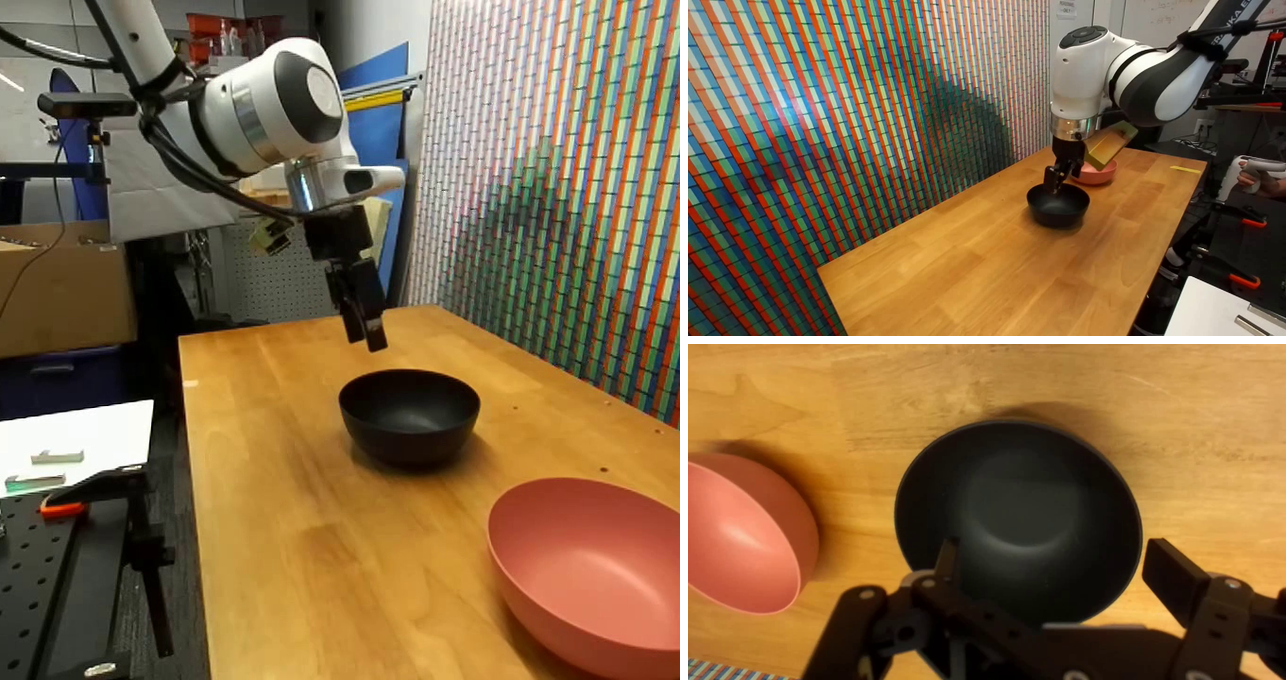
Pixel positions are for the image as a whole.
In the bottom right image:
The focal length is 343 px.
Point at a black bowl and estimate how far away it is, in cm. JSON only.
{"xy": [1022, 497], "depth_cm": 28.5}
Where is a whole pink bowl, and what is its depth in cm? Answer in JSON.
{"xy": [740, 530], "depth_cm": 38.5}
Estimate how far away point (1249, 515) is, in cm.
26.3
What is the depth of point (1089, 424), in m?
0.26
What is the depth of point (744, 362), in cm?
29.1
